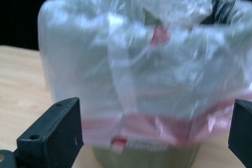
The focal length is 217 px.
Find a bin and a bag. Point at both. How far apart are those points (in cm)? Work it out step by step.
Bin: pixel (148, 162), depth ≈ 25.2 cm
Bag: pixel (150, 71), depth ≈ 15.8 cm
Gap in the image plane ≈ 9.5 cm
Depth gap = 25.2 - 15.8 = 9.4 cm
Total distance = √(gap in the image plane² + depth gap²) = √(9.5² + 9.4²) = 13.4 cm
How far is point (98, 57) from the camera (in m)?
0.158
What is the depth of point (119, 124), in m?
0.188
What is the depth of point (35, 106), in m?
0.411
